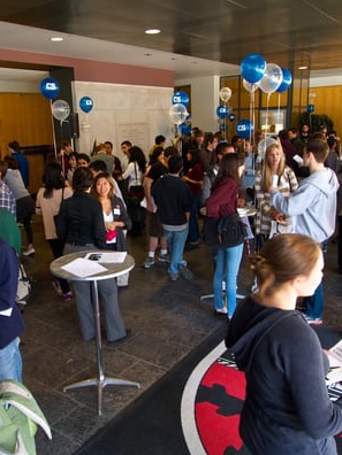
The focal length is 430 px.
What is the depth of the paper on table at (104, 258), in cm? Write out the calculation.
Edge pixels: (85, 257), (127, 256)
Actual size ≈ 30.7 cm
Apparent size = sqrt((127 - 85)^2 + (257 - 256)^2) = 42 px
Distance = focal length * actual size / apparent size = 430 * 30.7 / 42 = 314.3 cm
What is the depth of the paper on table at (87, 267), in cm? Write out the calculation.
Edge pixels: (61, 267), (107, 270)
Actual size ≈ 30.5 cm
Apparent size = sqrt((107 - 61)^2 + (270 - 267)^2) = 46 px
Distance = focal length * actual size / apparent size = 430 * 30.5 / 46 = 285.1 cm
